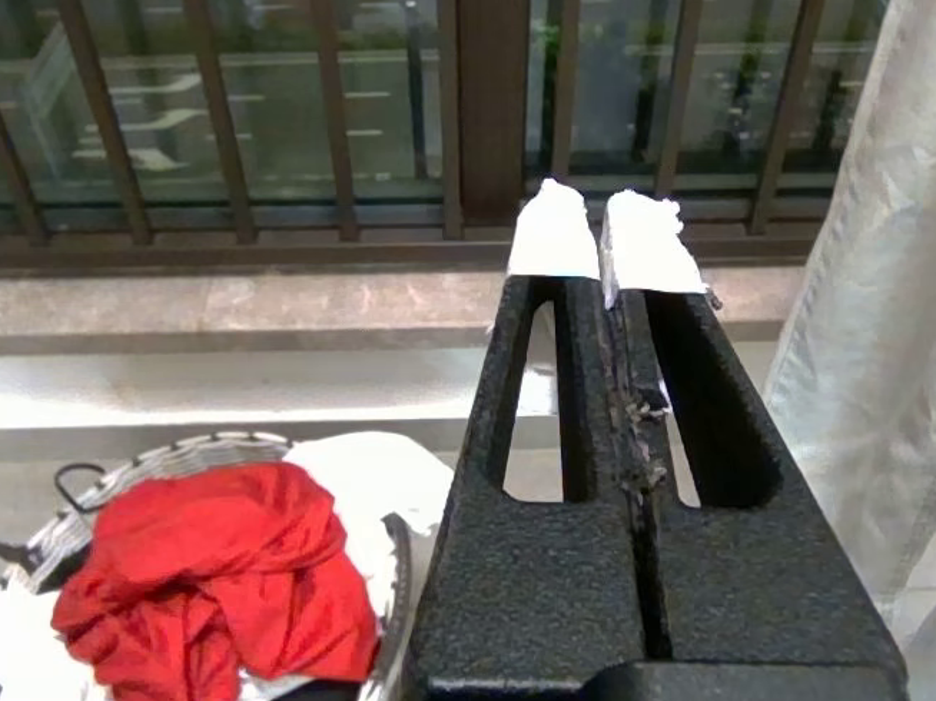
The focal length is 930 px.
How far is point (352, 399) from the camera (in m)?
1.24
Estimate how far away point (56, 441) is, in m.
1.25
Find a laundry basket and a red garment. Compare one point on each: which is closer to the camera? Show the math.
Laundry basket: pixel (43, 561), depth ≈ 84.1 cm
Red garment: pixel (215, 585), depth ≈ 71.1 cm
Comparison: 71.1 < 84.1
Answer: red garment
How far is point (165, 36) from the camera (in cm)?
96.5
